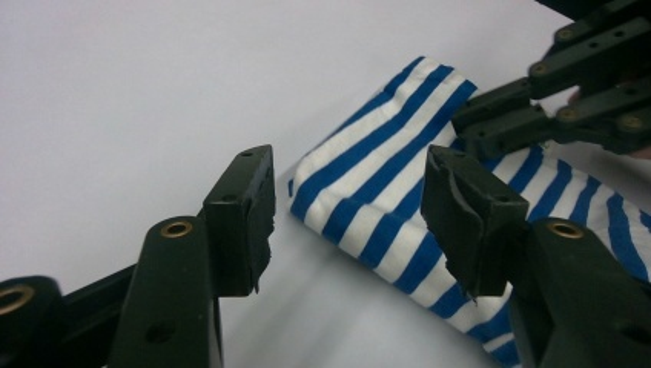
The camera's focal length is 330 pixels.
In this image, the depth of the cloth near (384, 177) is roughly 7.1 inches.
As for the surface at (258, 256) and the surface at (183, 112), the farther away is the surface at (183, 112).
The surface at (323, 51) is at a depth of 9.4 inches.
